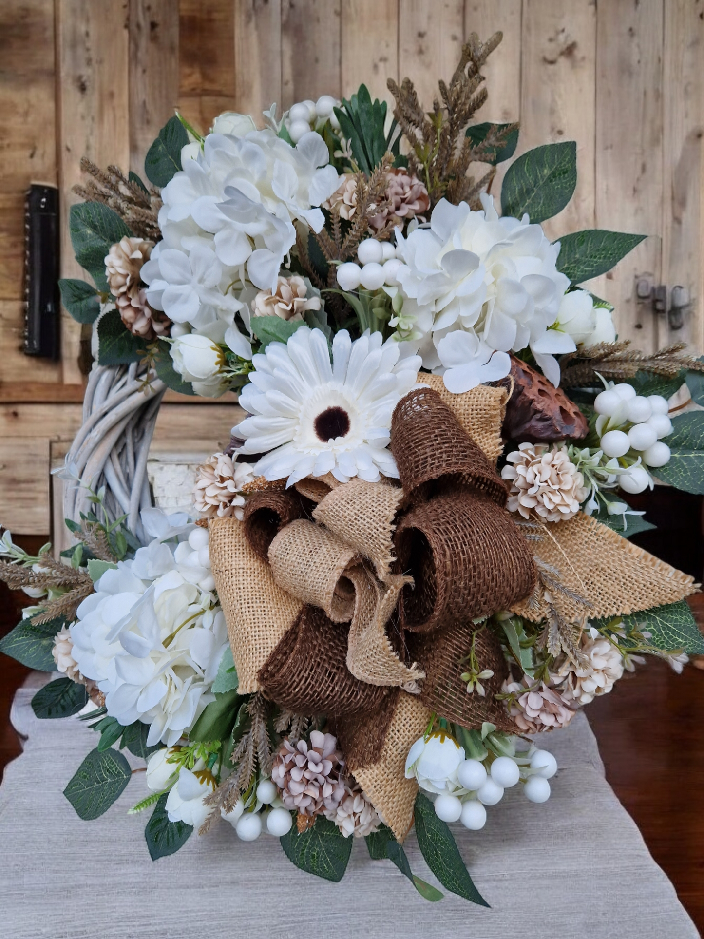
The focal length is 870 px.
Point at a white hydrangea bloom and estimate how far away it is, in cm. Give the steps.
Pixel: (153, 636)
Opposite edges: (149, 745), (157, 510)
Span in the image = √((157 − 149)² + (745 − 510)²) = 235 px
True span ≈ 12.9 cm
Distance from the camera = focal length × true span ÷ span in the image = 870 × 12.9 ÷ 235 = 47.8 cm
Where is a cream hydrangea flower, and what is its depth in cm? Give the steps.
Pixel: (483, 293)
Opposite edges: (437, 203), (554, 383)
Span in the image = √((554 − 437)² + (383 − 203)²) = 215 px
True span ≈ 11.6 cm
Distance from the camera = focal length × true span ÷ span in the image = 870 × 11.6 ÷ 215 = 46.9 cm
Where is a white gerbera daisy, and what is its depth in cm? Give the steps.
Pixel: (324, 407)
Opposite edges: (241, 448), (420, 361)
Span in the image = √((420 − 241)² + (448 − 361)²) = 199 px
True span ≈ 10.6 cm
Distance from the camera = focal length × true span ÷ span in the image = 870 × 10.6 ÷ 199 = 46.3 cm
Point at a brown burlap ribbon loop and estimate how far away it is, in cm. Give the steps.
Pixel: (461, 561)
Opposite edges: (403, 609), (510, 519)
Span in the image = √((510 − 403)² + (609 − 519)²) = 140 px
True span ≈ 6.7 cm
Distance from the camera = focal length × true span ÷ span in the image = 870 × 6.7 ÷ 140 = 41.6 cm
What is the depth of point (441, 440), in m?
0.426
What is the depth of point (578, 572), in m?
0.480
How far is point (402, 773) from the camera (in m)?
0.484
